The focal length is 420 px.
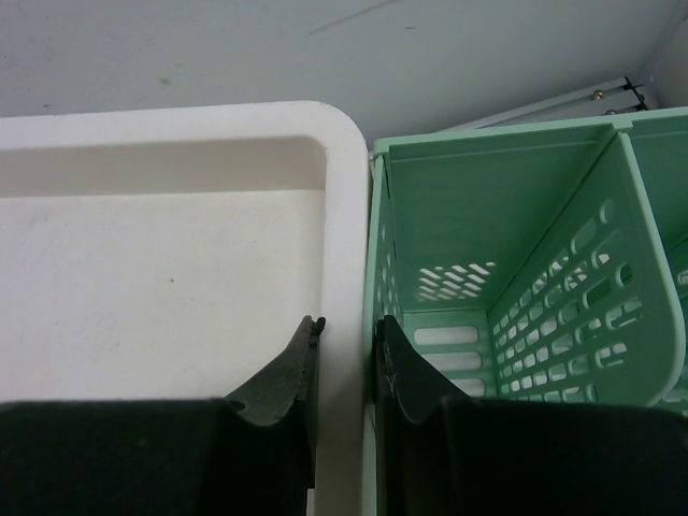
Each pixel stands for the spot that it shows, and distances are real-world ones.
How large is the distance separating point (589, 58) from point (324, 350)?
0.491m

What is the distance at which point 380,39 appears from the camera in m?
0.379

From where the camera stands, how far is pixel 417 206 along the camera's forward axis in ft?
0.697

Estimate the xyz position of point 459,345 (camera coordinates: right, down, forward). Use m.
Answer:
(0.098, 0.075, 0.376)

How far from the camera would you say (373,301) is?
143 mm

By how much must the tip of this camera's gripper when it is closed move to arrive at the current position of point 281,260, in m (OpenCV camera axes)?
(-0.028, -0.023, 0.040)

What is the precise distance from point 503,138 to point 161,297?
159 millimetres

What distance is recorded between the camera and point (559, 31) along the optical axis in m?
0.419

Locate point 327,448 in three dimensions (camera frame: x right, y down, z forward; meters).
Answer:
(-0.007, 0.057, 0.128)

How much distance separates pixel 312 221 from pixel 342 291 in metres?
0.058

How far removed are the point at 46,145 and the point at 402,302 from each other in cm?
26.6

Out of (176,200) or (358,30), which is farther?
(358,30)

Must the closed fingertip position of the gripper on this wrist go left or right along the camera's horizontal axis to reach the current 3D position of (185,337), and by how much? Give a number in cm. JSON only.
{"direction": "left", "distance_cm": 6.9}

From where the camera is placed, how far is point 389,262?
0.670 ft

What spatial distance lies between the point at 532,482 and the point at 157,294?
186mm

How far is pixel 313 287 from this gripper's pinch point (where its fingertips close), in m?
0.039

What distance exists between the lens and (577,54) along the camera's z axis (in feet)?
1.481

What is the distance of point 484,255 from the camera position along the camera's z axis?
0.884ft

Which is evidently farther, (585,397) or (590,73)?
(590,73)

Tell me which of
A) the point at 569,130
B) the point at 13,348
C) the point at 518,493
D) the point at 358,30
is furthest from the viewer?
the point at 358,30

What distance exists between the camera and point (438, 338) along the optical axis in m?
0.380

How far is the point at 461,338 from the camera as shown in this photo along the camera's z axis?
37.8 cm

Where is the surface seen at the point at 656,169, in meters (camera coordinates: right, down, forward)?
(0.131, -0.039, 0.178)

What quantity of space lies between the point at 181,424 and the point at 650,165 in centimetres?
20.8

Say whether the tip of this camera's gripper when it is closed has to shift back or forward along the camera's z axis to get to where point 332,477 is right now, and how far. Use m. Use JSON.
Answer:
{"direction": "back", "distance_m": 0.022}

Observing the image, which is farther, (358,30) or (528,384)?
(358,30)

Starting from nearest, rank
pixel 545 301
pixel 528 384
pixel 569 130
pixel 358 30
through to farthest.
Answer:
1. pixel 569 130
2. pixel 545 301
3. pixel 528 384
4. pixel 358 30
